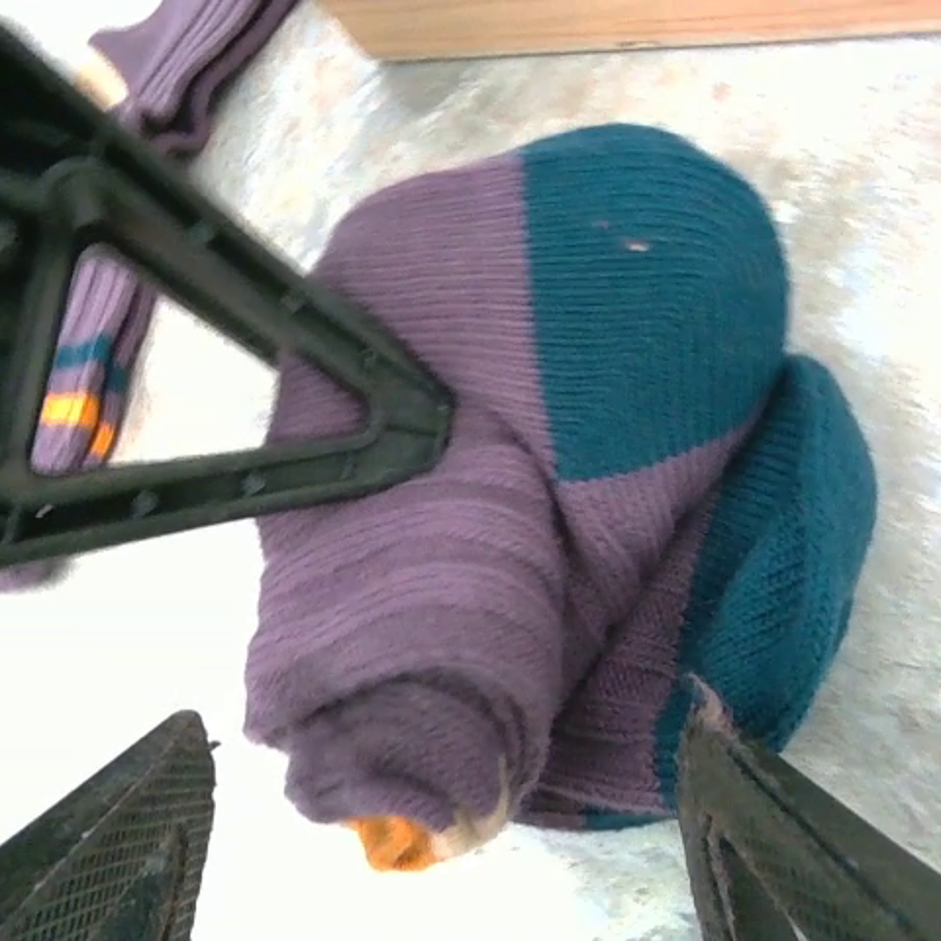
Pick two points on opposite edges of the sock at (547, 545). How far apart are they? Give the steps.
Real size: about 10.1 cm
Edges: (470, 166), (605, 825)
Size in pixels = sqrt((605 - 470)^2 + (825 - 166)^2) = 673 px
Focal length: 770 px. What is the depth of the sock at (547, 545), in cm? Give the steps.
Distance from the camera = focal length * real size / size in pixels = 770 * 10.1 / 673 = 11.6 cm
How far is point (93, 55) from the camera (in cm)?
30.3
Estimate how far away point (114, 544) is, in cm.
9.5
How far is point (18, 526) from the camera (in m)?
0.087
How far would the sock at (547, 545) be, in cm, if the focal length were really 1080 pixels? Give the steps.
Distance from the camera = focal length * real size / size in pixels = 1080 * 10.1 / 673 = 16.2 cm
